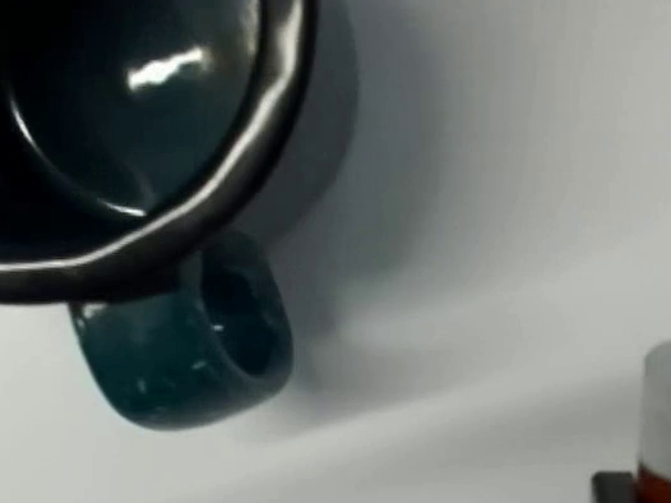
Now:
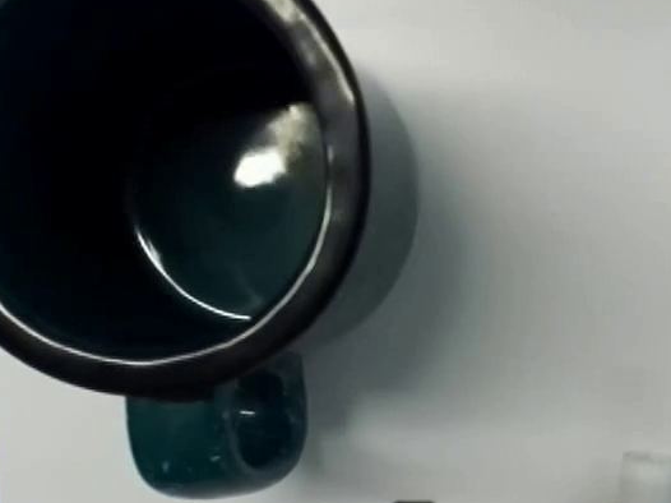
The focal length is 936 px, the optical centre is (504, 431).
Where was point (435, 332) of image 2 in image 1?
[416, 187]
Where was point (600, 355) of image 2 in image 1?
[614, 169]
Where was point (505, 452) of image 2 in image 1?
[528, 310]
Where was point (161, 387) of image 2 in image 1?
[104, 284]
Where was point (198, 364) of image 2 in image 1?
[148, 240]
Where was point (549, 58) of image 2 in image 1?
out of view
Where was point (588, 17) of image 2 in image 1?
out of view
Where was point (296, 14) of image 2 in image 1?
out of view
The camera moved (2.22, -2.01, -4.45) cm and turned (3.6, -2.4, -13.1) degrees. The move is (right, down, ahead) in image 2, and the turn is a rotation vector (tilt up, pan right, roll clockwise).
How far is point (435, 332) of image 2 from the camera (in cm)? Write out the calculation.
Same point in image 1: (416, 187)
Lens distortion: small
Without the rotation = (416, 187) rotated by (-3.6, 2.4, 13.1) degrees = (506, 240)
Disparity in y = 240 - 332 = -92 px
Pixels from centre = 240 - 431 = -191 px
Depth = (focal length × move down - pixels from centre × move ahead) / disparity = (936 × (-2.01) - (-191) × (-4.45)) / (-92) = (-1881.36 - 849.95) / (-92) = -2731.31 / (-92) = 29.7 cm
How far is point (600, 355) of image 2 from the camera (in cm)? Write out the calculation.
Same point in image 1: (614, 169)
Lens distortion: small
Without the rotation = (614, 169) rotated by (-3.6, 2.4, 13.1) degrees = (701, 265)
Disparity in x = 701 - 600 = 101 px
Pixels from centre = 701 - 504 = 197 px
Depth = (focal length × move right - pixels from centre × move ahead) / disparity = (936 × 2.22 - 197 × (-4.45)) / 101 = (2077.92 - (-876.65)) / 101 = 2954.57 / 101 = 29.3 cm
